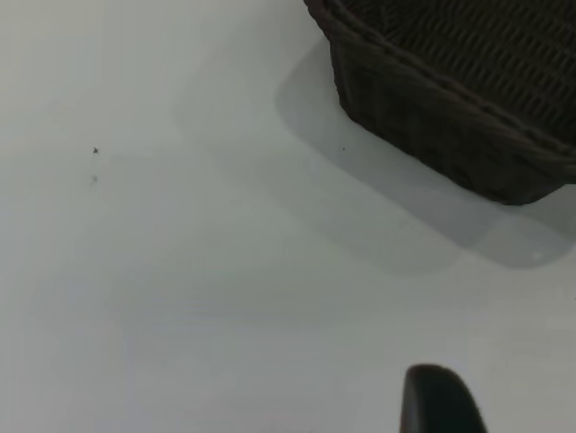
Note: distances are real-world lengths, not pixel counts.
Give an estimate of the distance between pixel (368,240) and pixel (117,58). about 0.206 metres
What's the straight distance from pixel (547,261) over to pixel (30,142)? about 0.318 metres
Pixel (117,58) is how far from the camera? about 0.530 metres
